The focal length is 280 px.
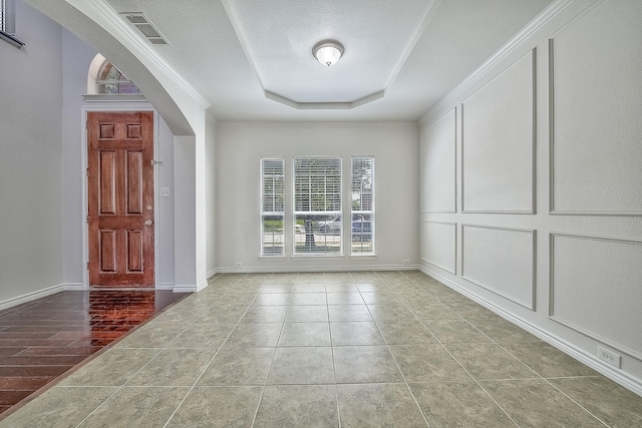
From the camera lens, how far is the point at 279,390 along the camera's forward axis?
175 cm

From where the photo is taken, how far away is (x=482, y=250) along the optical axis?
332 cm

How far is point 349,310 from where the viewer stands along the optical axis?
316 centimetres

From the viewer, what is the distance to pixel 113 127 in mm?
4152

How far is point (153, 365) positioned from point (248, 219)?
3.22 meters

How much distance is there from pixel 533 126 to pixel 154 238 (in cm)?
486

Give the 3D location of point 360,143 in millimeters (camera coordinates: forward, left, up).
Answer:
(5176, -744, 1319)

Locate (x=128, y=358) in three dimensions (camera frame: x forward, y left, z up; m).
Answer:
(2.14, 1.49, -1.12)

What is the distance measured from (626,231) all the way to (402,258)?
11.6ft

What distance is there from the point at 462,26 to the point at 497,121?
42.9 inches

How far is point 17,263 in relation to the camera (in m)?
3.40

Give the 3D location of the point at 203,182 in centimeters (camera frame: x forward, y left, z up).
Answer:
(422, 181, 48)

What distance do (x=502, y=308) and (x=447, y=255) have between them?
1.27 metres

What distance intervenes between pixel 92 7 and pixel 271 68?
1.74 meters

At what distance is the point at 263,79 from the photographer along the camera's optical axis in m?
3.72

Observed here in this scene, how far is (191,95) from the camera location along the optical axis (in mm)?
3791

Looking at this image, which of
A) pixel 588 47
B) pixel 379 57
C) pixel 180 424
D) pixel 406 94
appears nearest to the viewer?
pixel 180 424

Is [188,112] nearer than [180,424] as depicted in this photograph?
No

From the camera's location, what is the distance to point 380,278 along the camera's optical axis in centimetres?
464

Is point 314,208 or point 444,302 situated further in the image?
point 314,208

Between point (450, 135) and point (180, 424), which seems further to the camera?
point (450, 135)

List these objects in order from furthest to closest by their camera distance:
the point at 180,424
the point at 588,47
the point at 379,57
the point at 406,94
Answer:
the point at 406,94, the point at 379,57, the point at 588,47, the point at 180,424

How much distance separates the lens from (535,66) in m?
2.50
